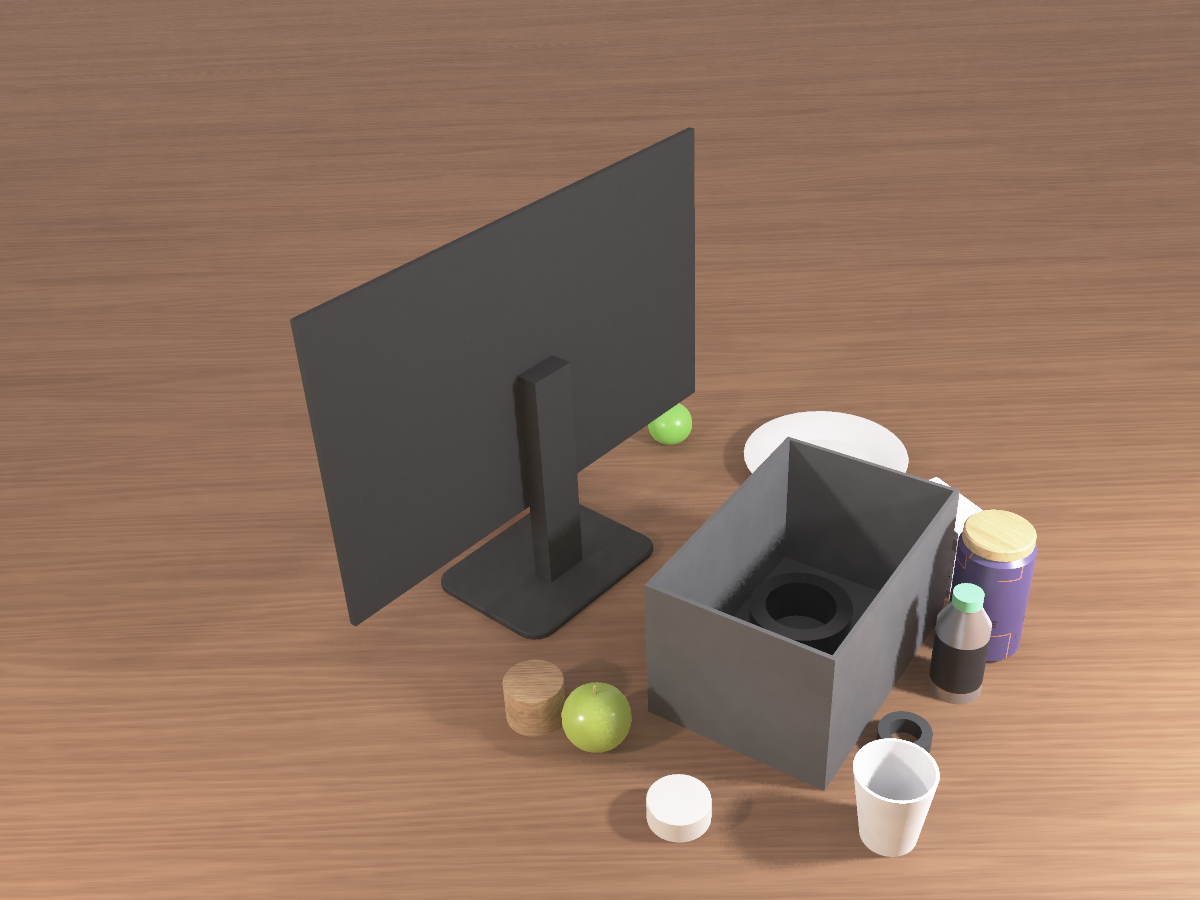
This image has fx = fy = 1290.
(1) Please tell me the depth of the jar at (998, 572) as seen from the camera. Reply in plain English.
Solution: Its depth is about 1.29 meters.
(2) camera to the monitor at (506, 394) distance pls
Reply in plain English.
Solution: The monitor at (506, 394) sits about 1.35 meters away.
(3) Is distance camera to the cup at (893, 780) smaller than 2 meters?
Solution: Yes.
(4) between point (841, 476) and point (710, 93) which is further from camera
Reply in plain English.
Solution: Looks like point (710, 93).
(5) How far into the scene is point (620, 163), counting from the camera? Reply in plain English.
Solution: About 1.37 meters from the camera.
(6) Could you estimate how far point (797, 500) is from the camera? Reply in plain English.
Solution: About 1.47 meters.
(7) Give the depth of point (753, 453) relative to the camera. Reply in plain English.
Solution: I'd say 1.68 meters.
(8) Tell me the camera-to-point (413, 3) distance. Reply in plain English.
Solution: Around 3.65 meters.
